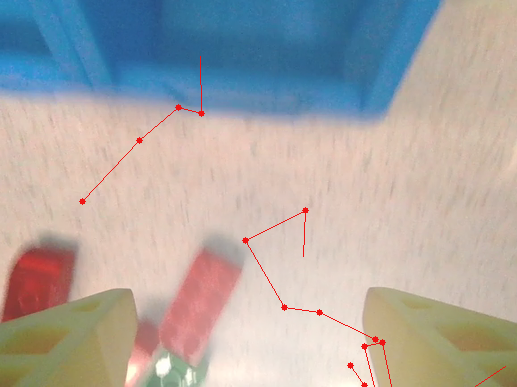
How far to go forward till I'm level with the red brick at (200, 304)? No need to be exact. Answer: approx. 9 cm
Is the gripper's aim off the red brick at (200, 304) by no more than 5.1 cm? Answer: no
